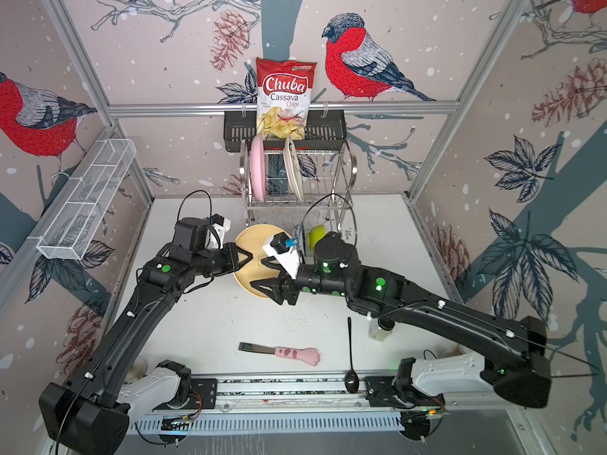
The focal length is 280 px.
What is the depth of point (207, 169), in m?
1.180
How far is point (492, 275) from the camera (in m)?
0.829
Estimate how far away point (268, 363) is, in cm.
80.7
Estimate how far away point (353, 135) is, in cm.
106.7
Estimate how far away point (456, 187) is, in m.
0.988
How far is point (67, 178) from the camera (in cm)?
78.4
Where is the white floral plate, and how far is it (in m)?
(294, 165), 0.885 m
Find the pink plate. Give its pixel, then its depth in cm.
(257, 157), 71.2 cm
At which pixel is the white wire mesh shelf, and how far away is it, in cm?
(82, 202), 78.2 cm
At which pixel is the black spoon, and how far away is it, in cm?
(352, 383), 76.0 cm
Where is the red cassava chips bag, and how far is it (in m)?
(283, 91), 0.845 m
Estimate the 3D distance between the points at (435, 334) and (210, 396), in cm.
58.1
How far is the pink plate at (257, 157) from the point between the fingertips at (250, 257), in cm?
26.2
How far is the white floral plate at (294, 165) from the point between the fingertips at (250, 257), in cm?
34.1
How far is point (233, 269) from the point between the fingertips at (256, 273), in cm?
5.2
